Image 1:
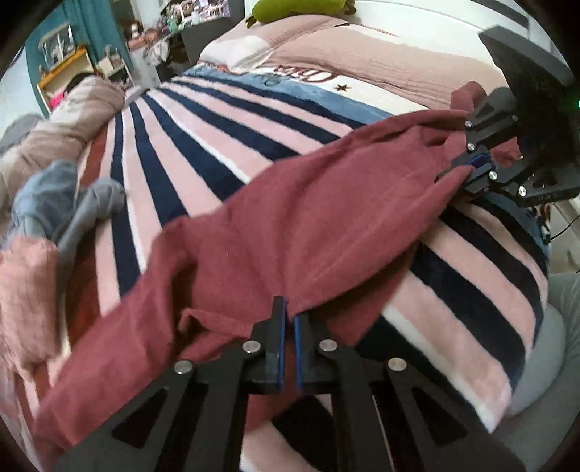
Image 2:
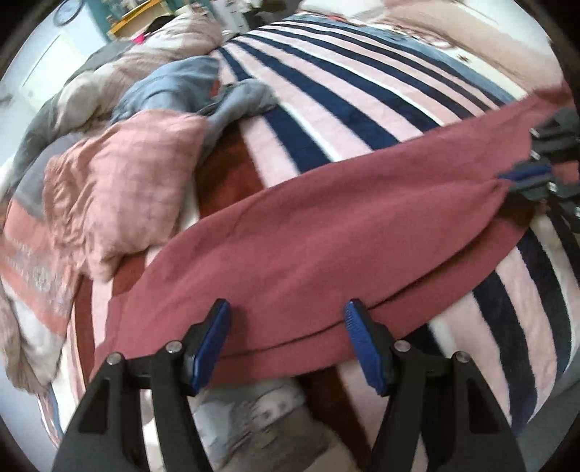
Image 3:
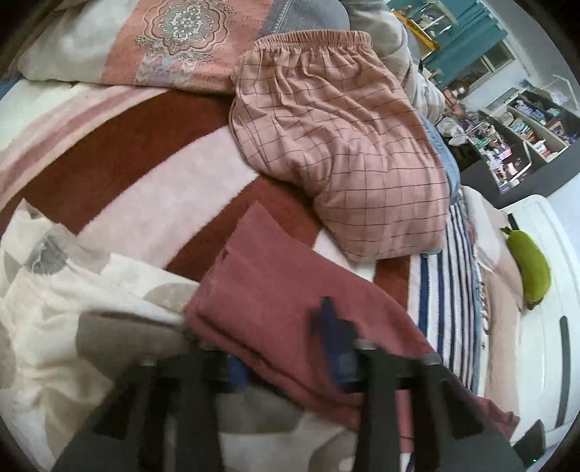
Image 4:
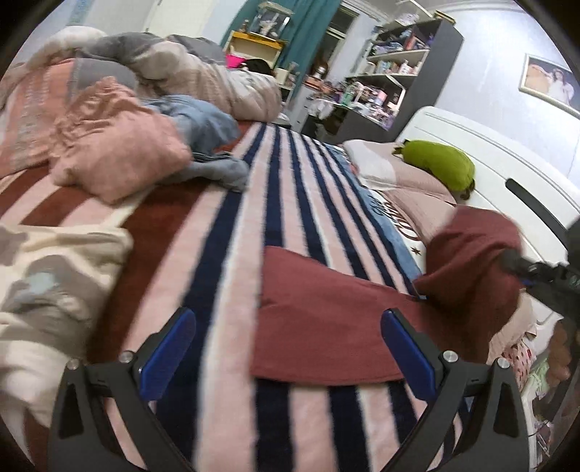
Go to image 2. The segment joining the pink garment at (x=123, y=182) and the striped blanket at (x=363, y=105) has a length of 275 mm.
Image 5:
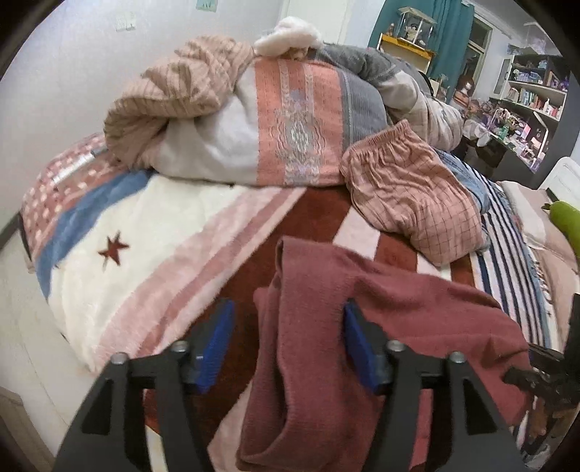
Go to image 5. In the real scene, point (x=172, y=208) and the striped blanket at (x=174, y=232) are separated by 46 mm, point to point.
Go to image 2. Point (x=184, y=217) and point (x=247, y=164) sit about 87 mm from each other.
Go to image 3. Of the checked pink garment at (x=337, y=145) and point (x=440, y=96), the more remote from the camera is point (x=440, y=96).
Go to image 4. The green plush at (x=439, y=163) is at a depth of 738 mm.
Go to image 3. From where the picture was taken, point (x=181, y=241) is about 126 mm away.
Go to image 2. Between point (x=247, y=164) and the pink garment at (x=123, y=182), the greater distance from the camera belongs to point (x=247, y=164).
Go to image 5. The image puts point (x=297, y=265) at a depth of 128 mm.
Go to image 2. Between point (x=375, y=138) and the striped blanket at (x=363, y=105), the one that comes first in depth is point (x=375, y=138).
